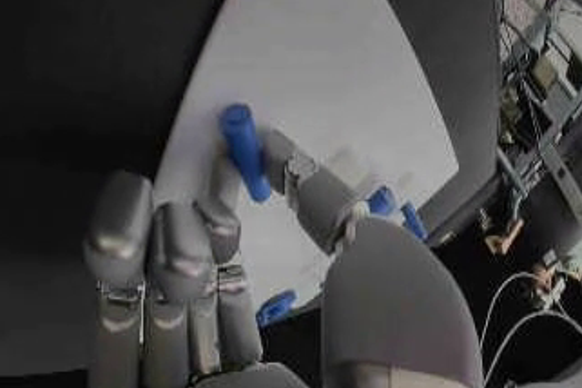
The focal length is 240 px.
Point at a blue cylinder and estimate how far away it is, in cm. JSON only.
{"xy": [238, 127], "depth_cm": 10.0}
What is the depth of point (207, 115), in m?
0.103
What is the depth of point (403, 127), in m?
0.161
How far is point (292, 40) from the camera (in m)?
0.090
